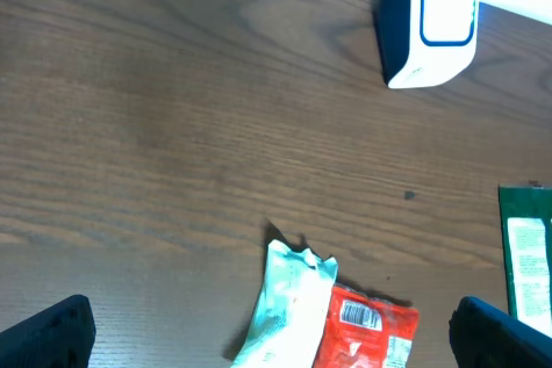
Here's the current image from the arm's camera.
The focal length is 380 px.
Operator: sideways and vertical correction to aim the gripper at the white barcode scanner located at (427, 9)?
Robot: Move 6.3 in to the right and 2.5 in up to align with the white barcode scanner located at (427, 9).
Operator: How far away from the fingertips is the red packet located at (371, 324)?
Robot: That's about 12.0 in.
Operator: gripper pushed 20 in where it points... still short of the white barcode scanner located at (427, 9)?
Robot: no
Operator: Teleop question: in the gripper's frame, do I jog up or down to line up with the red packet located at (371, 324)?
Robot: In the gripper's frame, pointing straight at the red packet located at (371, 324) requires the gripper to move down.
